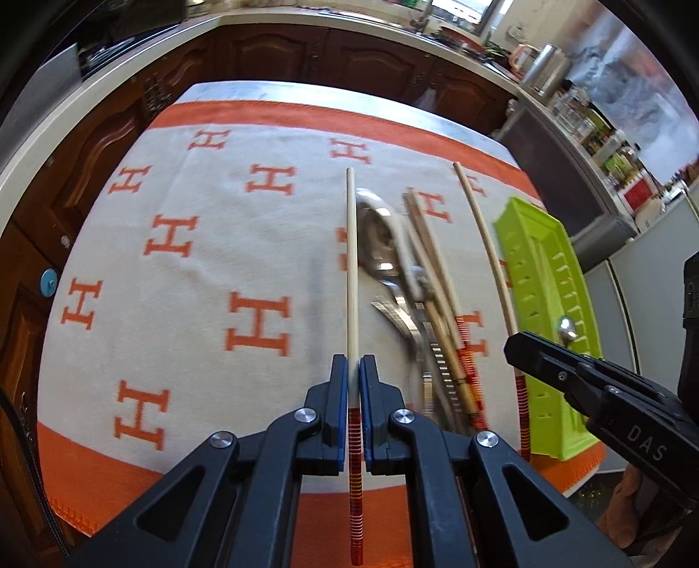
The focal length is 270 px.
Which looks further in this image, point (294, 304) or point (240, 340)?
point (294, 304)

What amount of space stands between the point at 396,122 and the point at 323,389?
41.8 cm

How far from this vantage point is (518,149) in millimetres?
733

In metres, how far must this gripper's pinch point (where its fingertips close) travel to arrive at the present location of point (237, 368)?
0.09

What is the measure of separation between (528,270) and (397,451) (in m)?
0.26

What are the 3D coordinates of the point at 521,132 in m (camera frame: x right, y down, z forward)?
(0.645, -0.610, 0.702)

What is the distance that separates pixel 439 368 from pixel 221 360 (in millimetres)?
164

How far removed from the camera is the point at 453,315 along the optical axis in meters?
0.23

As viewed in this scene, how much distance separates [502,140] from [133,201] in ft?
3.78

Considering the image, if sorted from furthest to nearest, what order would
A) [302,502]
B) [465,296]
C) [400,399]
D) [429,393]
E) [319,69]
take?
[319,69]
[465,296]
[429,393]
[302,502]
[400,399]

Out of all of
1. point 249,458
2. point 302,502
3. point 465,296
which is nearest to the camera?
point 249,458

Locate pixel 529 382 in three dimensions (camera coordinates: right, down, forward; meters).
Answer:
(0.184, 0.087, 0.216)

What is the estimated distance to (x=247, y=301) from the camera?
0.19 metres

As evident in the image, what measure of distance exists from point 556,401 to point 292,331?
0.24m

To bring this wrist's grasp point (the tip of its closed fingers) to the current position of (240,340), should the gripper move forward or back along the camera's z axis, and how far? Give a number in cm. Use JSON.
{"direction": "forward", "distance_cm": 4.7}

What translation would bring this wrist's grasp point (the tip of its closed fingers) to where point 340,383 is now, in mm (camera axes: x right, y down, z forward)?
(-2, -2, -32)

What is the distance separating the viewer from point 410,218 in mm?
266

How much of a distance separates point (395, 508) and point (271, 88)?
0.57 metres

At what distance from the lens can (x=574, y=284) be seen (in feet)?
0.86

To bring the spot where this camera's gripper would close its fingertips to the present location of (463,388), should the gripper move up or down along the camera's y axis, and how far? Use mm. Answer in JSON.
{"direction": "down", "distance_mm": 38}

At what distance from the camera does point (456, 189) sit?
31.5 centimetres

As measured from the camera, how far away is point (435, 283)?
228mm

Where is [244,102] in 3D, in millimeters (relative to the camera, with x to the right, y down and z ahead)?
(-154, -290, 304)

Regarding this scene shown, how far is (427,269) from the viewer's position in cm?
23.4

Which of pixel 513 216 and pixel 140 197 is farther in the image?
pixel 513 216

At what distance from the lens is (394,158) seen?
1.014 feet

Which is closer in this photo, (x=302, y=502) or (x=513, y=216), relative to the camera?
(x=302, y=502)
